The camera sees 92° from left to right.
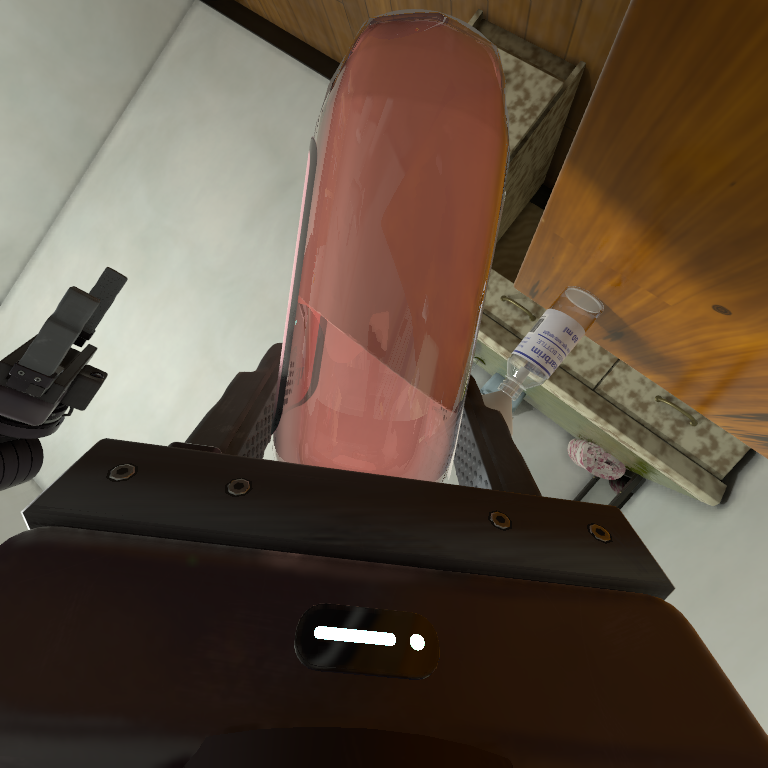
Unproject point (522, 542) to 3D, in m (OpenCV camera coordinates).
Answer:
(0.026, 0.029, 0.068)

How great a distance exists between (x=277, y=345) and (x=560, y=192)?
180 millimetres

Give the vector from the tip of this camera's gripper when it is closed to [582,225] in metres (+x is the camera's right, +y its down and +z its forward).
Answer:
(0.125, -0.092, 0.057)

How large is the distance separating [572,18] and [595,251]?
1061 millimetres

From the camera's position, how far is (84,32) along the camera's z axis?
165.5 centimetres

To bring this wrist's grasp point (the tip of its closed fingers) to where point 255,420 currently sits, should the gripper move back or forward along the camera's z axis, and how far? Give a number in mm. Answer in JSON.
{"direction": "back", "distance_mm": 56}

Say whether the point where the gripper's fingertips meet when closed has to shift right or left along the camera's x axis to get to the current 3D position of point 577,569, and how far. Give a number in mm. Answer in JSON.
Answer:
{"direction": "right", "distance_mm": 40}

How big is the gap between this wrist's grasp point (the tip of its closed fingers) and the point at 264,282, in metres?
1.719

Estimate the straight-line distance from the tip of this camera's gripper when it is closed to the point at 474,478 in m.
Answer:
0.069

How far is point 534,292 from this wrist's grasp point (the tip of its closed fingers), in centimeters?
26.3

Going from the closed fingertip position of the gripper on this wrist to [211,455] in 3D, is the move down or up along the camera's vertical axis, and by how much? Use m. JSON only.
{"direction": "down", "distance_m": 0.017}

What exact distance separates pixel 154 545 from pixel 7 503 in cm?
252.8

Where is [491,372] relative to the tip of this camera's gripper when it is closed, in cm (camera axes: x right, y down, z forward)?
(41.3, -4.1, 122.8)

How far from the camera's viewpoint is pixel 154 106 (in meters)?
1.910

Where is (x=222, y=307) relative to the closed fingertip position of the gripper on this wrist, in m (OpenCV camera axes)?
(-0.770, -0.364, 1.599)

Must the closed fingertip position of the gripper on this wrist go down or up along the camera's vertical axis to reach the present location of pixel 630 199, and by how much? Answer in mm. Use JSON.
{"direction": "up", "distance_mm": 87}

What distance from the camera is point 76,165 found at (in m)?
1.939

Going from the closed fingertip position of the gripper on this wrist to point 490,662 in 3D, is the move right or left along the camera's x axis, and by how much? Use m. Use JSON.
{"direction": "right", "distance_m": 0.020}

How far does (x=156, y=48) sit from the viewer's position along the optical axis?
1.892 m

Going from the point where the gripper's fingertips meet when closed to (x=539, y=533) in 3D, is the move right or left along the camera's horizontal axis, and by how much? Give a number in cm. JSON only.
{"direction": "right", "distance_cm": 3.5}
